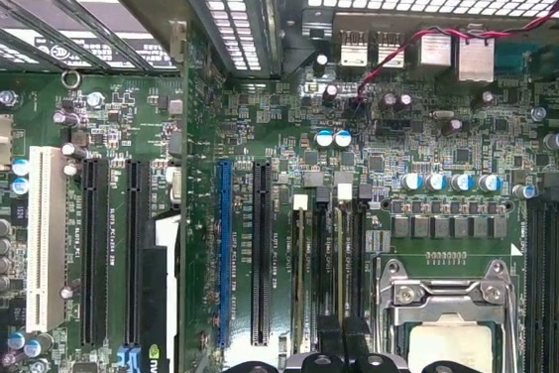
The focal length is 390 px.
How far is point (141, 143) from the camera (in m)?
0.196
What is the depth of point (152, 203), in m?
0.195
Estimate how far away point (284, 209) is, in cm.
20.0
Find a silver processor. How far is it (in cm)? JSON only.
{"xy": [451, 340], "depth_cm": 19.7}
